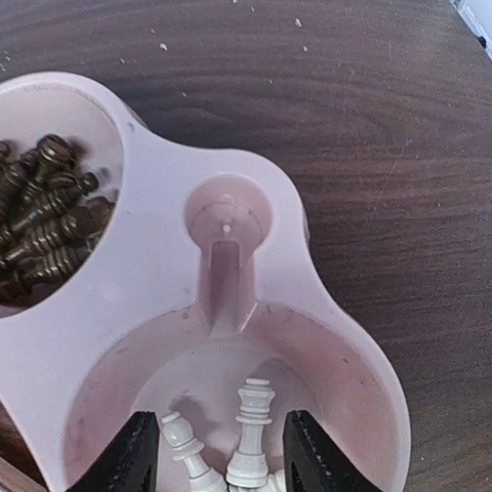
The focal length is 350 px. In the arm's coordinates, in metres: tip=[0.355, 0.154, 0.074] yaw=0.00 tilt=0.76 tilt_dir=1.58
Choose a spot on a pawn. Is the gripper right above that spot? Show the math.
Pawn: at (206, 479)
Spot straight below the gripper: (221, 406)
Offset right in the picture ≈ -0.007 m
Offset up in the picture ≈ -0.032 m
Picture right, in the arm's axes = (cos(yaw), sin(yaw)) = (cos(0.00), sin(0.00)) = (1.000, 0.000)
Picture up, in the arm's axes = (-sin(yaw), cos(yaw)) = (0.000, 1.000)
Move = offset right × picture right + offset up × picture up = -0.007 × (1.000, 0.000) + (-0.032) × (0.000, 1.000) = (-0.007, -0.032) m
Goal = tip + move = (0.355, 0.154) + (-0.007, -0.032) = (0.348, 0.122) m
Distance to move = √((-0.007)² + (-0.032)²) = 0.033 m
Lined up (within 0.02 m)? 0.033 ≥ 0.02, so no
